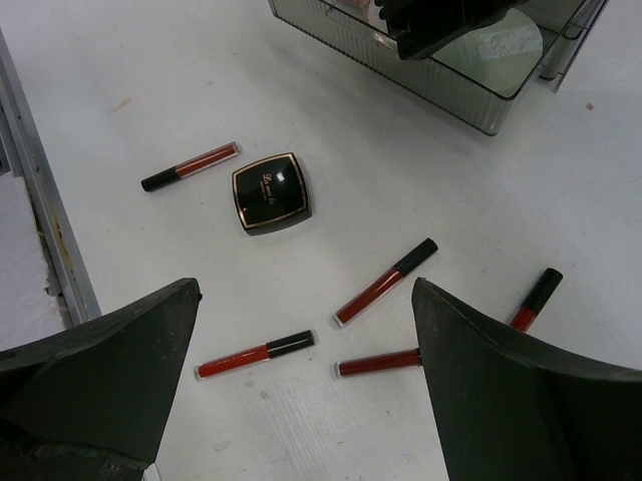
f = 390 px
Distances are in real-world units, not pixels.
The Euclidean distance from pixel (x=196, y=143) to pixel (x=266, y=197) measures 12 centimetres.
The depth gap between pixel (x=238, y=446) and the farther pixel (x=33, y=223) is 10 centimetres.
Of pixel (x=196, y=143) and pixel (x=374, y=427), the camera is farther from pixel (x=196, y=143).
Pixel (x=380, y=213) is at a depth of 35 centimetres.
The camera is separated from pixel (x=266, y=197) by 35 centimetres.
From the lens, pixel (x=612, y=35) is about 36 centimetres away.
